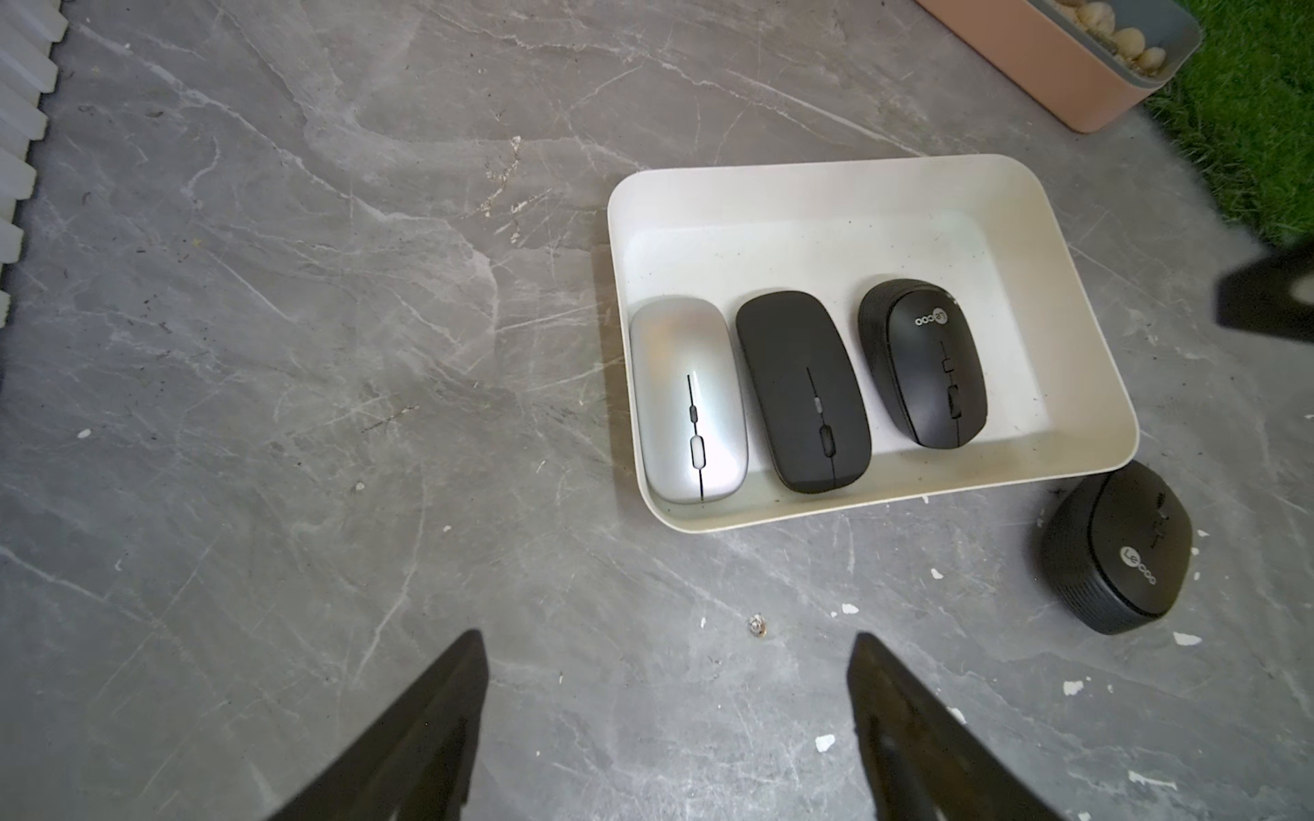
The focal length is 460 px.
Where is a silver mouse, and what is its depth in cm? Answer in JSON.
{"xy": [686, 374], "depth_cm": 24.5}
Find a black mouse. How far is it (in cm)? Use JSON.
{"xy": [801, 369], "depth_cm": 25.3}
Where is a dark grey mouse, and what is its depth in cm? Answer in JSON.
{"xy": [1115, 545], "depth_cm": 24.0}
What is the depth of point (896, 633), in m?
0.242
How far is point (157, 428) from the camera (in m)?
0.236
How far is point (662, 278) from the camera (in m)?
0.285
